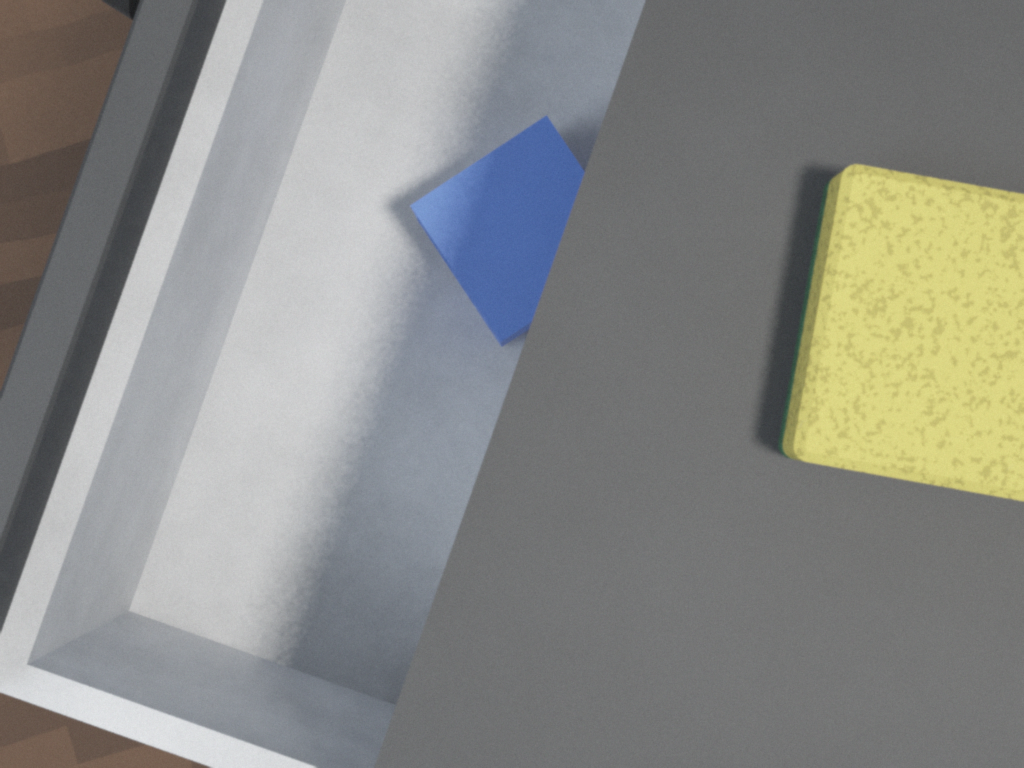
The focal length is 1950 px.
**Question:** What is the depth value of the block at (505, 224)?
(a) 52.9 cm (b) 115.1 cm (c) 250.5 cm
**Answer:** a

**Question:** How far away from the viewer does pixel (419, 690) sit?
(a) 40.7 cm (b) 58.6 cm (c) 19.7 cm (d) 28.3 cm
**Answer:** a

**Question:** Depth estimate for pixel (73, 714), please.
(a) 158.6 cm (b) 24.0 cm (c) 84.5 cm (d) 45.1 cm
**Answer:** d

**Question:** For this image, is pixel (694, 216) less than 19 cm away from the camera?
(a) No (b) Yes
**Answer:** a

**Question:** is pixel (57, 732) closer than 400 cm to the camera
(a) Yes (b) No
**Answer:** a

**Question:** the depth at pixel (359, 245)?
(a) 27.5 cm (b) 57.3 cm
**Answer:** b

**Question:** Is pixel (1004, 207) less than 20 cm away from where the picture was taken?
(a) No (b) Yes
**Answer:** a

